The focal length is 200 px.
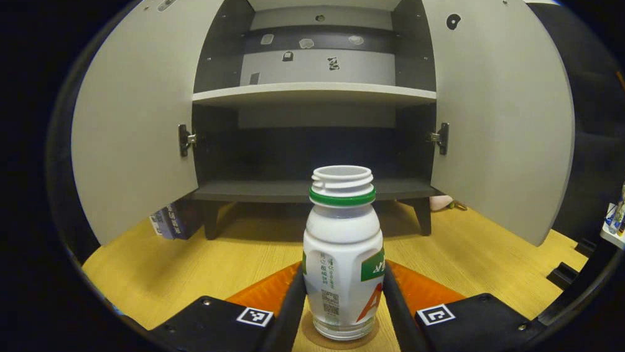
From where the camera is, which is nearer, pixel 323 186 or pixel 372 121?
pixel 323 186

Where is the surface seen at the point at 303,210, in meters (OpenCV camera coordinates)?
(-0.027, 0.105, 0.531)

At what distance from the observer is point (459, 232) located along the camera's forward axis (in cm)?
36.1

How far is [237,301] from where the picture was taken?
0.084 metres

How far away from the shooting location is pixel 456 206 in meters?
0.476

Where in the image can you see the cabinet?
(314,95)

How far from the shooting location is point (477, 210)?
0.664 ft

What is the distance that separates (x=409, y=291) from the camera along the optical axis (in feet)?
0.278

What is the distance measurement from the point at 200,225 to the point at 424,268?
51.6cm

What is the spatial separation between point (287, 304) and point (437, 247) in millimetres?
375

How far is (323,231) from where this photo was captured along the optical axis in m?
0.097

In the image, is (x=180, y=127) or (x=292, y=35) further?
(x=292, y=35)

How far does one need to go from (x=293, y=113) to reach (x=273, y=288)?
20.81 inches

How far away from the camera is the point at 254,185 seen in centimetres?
39.4

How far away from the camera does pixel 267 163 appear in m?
0.553

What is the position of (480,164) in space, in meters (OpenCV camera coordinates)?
(0.224, -0.015, 0.198)

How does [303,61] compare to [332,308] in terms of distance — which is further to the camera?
[303,61]

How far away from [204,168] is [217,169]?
61 mm
